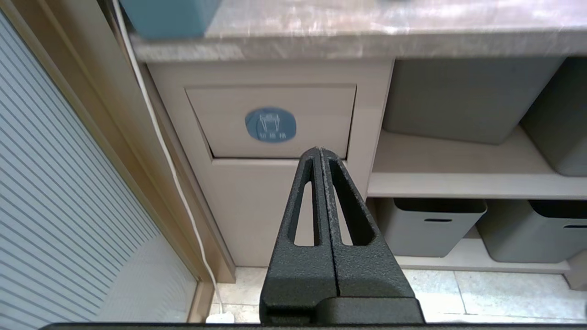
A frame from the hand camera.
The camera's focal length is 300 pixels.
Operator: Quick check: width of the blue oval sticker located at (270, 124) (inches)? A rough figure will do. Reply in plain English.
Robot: The span of the blue oval sticker located at (270, 124) from edge to edge is 4 inches.
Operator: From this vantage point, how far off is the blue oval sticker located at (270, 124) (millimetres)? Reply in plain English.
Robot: From the viewpoint of this photo, the blue oval sticker located at (270, 124) is 597 millimetres away.
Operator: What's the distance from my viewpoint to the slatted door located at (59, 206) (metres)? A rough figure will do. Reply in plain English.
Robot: The range from the camera to the slatted door located at (59, 206) is 0.44 metres.
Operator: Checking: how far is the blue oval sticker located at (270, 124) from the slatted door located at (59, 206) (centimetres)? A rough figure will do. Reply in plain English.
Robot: The distance from the blue oval sticker located at (270, 124) to the slatted door located at (59, 206) is 37 centimetres.
